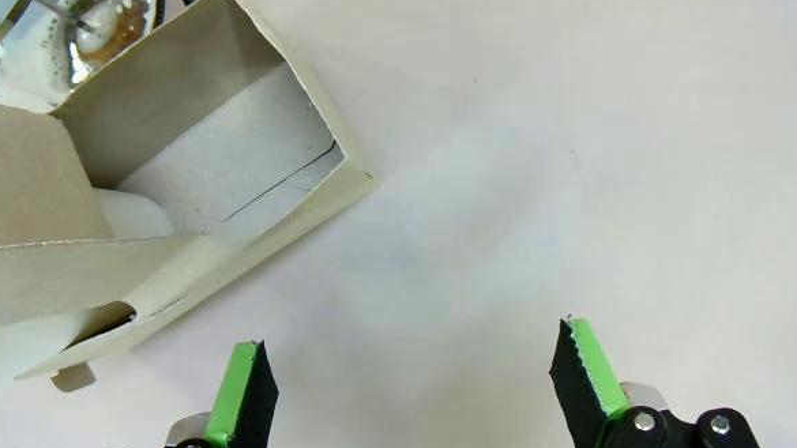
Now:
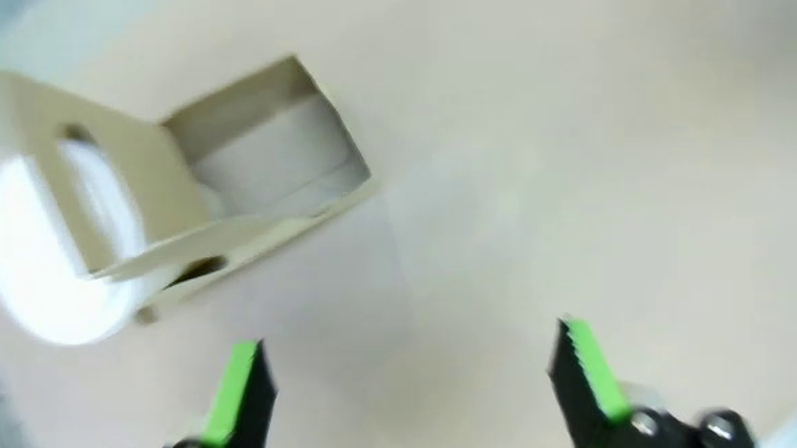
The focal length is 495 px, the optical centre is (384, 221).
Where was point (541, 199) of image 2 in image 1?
[608, 187]
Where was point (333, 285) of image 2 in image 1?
[319, 325]
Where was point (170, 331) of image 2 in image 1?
[122, 387]
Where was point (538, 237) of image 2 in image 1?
[608, 242]
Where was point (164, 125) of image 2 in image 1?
[56, 116]
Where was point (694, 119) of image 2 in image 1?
[788, 69]
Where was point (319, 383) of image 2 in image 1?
out of view
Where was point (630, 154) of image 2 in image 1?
[719, 118]
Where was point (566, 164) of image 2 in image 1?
[638, 134]
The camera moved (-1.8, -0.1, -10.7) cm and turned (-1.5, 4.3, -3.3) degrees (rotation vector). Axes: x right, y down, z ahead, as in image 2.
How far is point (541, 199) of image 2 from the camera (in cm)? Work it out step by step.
Same point in image 1: (608, 187)
Lens distortion: too large to triangulate
Depth by eye ≈ 34.4 cm
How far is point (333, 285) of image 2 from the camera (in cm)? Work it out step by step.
Same point in image 1: (319, 325)
Lens distortion: small
With the camera's turn undone = (319, 325) rotated by (1.5, -4.3, 3.3) degrees = (276, 308)
Shift in x = 276 - 333 = -57 px
Pixels from centre = 276 - 384 = -108 px
Depth = (focal length * move right - pixels from centre * move ahead) / shift = (495 * (-1.8) - (-108) * (-10.7)) / (-57) = (-891 - 1155.6) / (-57) = -2046.6 / (-57) = 35.9 cm
